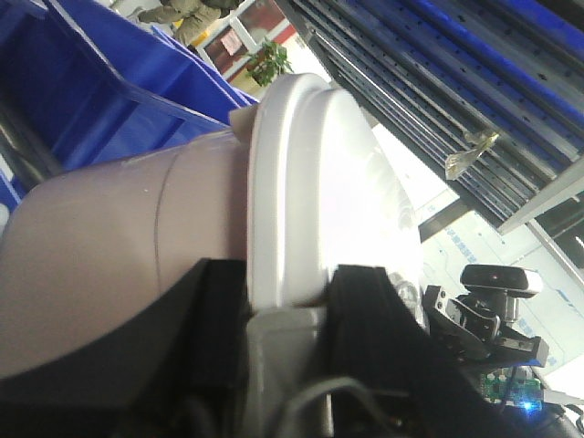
The distance from the camera to the flat white lid at x=319, y=173 comes out to 11 centimetres.
Measured from the camera, the spot at pixel x=154, y=380 is 7 centimetres away.
Ranking the spot at pixel x=161, y=239 and the spot at pixel x=326, y=228 by depth, the farther comes out as the spot at pixel x=161, y=239.
The spot at pixel x=243, y=205 sits 12 centimetres from the camera.
